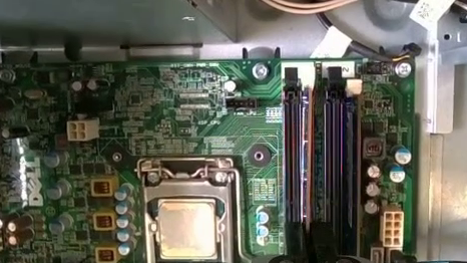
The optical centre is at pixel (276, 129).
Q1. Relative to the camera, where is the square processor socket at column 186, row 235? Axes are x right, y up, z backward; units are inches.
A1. -1.9, -2.2, -8.2

